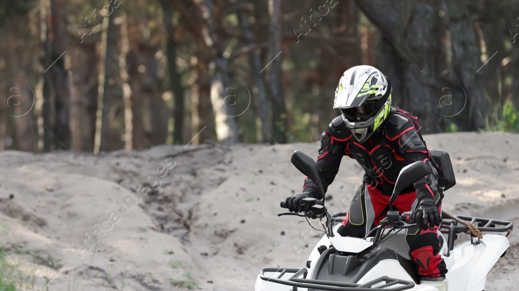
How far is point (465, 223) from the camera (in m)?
11.922
